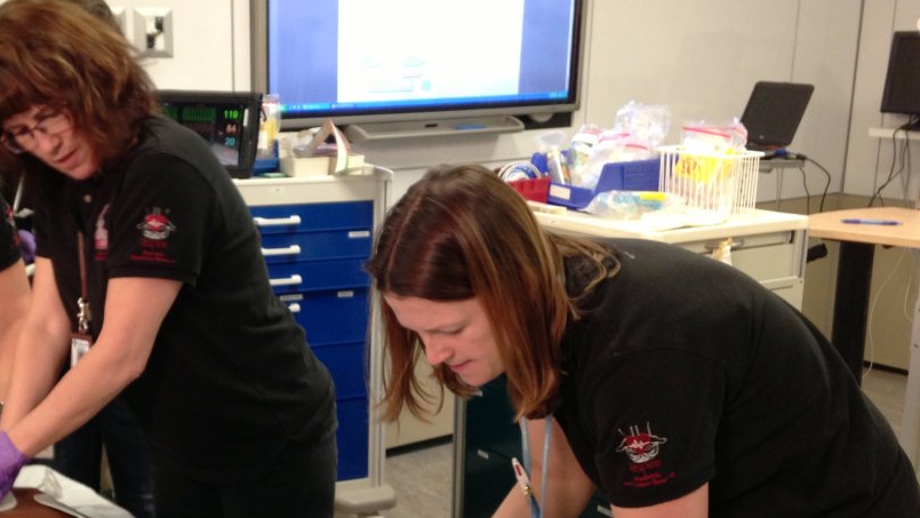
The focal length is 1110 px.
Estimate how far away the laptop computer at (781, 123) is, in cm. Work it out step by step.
Edges: (795, 82), (765, 156)
Physical span ~ 31.2 cm
Span in pixels = sqrt((795 - 765)**2 + (156 - 82)**2) = 80 px
Distance = focal length * physical span / span in pixels = 1110 * 31.2 / 80 = 432.9 cm
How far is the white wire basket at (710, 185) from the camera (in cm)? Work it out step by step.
Edges: (660, 179), (758, 179)
Physical span ~ 22.3 cm
Span in pixels = 758 - 660 = 98 px
Distance = focal length * physical span / span in pixels = 1110 * 22.3 / 98 = 252.6 cm
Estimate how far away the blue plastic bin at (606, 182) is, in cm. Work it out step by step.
Edges: (548, 198), (660, 170)
Physical span ~ 26.9 cm
Span in pixels = sqrt((660 - 548)**2 + (198 - 170)**2) = 115 px
Distance = focal length * physical span / span in pixels = 1110 * 26.9 / 115 = 259.6 cm
